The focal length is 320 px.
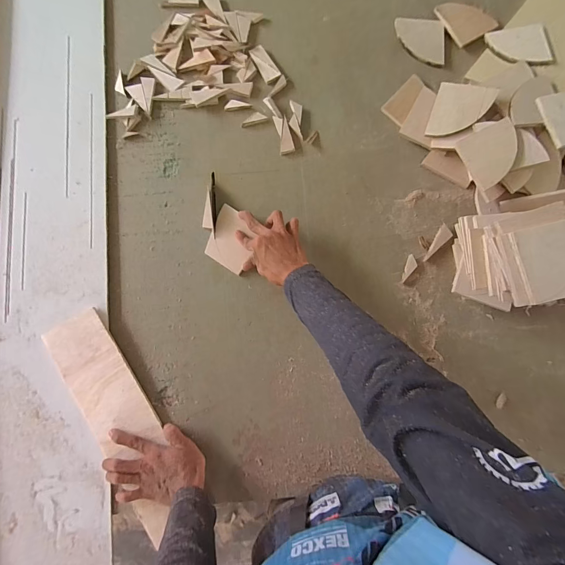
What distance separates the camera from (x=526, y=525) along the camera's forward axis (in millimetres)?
205

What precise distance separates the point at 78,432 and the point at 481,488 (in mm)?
601

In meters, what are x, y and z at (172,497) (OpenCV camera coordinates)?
(-0.175, 0.342, 0.506)

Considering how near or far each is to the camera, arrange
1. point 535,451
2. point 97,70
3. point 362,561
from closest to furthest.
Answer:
point 362,561 → point 535,451 → point 97,70

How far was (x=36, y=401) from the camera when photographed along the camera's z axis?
21.72 inches

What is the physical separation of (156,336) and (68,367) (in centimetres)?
15.1

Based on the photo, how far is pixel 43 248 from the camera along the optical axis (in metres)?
0.581

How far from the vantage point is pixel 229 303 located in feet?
1.939

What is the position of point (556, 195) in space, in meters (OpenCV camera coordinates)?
(0.466, -0.148, 0.541)

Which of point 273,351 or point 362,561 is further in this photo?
point 273,351

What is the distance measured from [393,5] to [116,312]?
32.62 inches

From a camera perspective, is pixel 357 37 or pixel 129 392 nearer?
pixel 129 392

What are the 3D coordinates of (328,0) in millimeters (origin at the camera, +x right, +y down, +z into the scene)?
(95, -584, 661)

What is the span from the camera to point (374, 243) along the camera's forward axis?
1.992 ft

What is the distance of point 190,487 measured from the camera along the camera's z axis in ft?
1.625

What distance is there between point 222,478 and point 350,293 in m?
0.396

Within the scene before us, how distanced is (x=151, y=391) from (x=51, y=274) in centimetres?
27.9

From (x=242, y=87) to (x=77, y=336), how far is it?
0.562 metres

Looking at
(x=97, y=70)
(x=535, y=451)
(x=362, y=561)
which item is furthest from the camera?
(x=97, y=70)

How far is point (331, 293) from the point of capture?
45.0cm

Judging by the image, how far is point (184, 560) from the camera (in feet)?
1.271

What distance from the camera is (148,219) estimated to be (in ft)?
1.988

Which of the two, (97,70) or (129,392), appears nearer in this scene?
(129,392)
